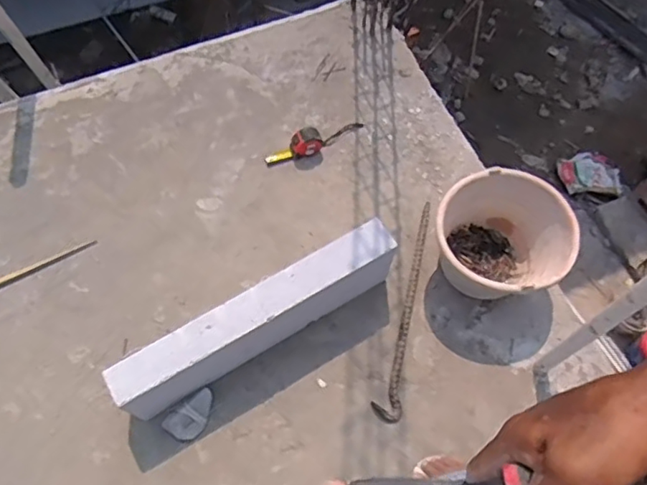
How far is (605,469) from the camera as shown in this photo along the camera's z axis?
276 millimetres

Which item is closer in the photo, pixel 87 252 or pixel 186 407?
pixel 186 407

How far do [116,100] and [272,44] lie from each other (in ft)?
1.526

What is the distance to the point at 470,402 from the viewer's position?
1229mm

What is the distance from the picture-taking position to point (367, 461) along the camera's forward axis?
1180mm

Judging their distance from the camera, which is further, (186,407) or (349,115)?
(349,115)

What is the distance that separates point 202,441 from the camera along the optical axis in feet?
3.836

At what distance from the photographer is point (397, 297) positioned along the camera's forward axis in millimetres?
1320

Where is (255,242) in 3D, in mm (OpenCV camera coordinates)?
(-163, -1, 1372)

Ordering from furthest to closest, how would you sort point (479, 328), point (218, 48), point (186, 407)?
1. point (218, 48)
2. point (479, 328)
3. point (186, 407)

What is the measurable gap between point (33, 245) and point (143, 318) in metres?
0.332

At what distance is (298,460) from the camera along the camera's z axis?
45.82 inches

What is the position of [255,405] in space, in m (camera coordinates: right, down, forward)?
(-0.144, 0.346, 1.209)

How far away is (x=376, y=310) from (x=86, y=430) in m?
0.667

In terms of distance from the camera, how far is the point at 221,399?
3.935 ft

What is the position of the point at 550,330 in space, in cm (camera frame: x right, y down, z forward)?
(52.5, 20.3, 131.9)

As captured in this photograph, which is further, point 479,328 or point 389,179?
point 389,179

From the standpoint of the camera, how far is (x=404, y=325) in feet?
4.238

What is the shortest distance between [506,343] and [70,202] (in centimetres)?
108.7

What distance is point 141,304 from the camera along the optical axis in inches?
51.14

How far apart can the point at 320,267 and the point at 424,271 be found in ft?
1.104

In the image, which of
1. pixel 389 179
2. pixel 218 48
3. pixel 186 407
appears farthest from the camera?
pixel 218 48

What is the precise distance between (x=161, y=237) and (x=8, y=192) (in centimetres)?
41.1
